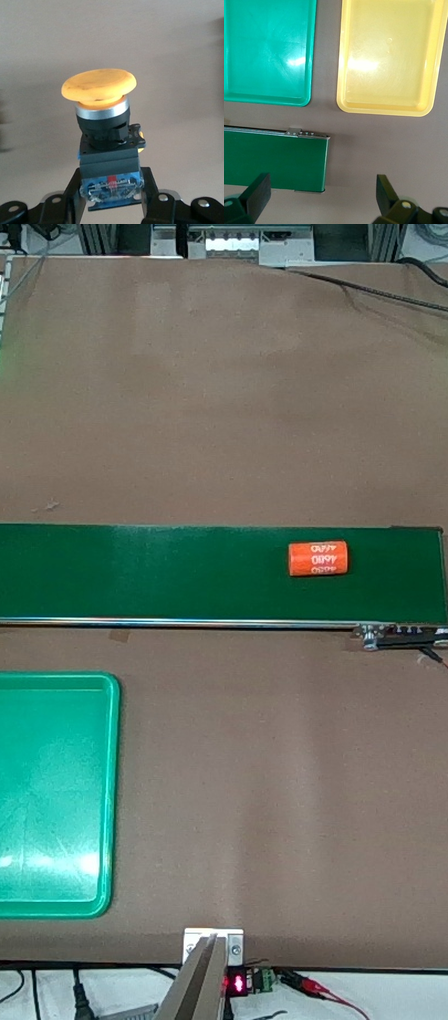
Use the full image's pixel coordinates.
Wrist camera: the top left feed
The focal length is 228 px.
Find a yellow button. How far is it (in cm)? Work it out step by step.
Pixel: (98, 84)
Edge pixels: (61, 87), (135, 87)
Apparent span = 135 − 61 = 74 px
Actual span ≈ 3.7 cm
Depth = focal length × actual span ÷ apparent span = 228 × 3.7 ÷ 74 = 11.4 cm
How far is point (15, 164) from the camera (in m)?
0.275
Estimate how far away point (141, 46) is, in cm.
25.0
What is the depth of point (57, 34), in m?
0.236
